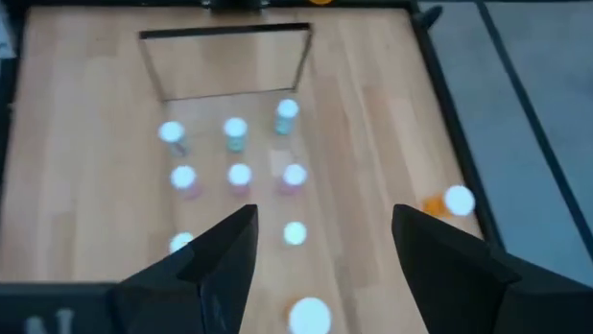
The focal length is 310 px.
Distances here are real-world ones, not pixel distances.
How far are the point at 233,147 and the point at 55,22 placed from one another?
1.318ft

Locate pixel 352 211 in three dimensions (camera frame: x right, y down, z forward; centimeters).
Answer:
(9.0, 7.2, 50.2)

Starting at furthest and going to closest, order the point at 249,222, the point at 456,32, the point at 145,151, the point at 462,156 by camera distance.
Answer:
the point at 456,32
the point at 462,156
the point at 145,151
the point at 249,222

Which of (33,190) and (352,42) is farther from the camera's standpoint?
(352,42)

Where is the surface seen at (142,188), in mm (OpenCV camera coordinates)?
(-228, 32, 459)

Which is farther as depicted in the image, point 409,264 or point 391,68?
point 391,68

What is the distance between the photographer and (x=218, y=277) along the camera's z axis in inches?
2.66

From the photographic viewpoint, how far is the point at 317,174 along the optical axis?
514 millimetres

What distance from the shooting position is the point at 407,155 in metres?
0.554

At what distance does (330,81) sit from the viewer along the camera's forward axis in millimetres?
581

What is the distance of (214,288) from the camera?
0.214 ft

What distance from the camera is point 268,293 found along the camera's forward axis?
0.398 m

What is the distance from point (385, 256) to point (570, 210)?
65.37 inches

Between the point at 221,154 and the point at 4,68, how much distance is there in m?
0.378

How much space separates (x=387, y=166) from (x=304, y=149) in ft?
0.521

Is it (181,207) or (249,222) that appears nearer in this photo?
(249,222)

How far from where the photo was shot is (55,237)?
418 mm

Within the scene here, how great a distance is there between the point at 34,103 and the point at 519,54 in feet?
7.699

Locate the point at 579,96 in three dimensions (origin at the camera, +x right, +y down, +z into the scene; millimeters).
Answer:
(1675, -417, 1861)

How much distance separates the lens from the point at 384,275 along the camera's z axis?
1.560 feet

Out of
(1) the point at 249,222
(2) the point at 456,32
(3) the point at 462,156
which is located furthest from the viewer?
(2) the point at 456,32

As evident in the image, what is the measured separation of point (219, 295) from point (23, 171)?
529 mm

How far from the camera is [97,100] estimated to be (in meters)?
0.494
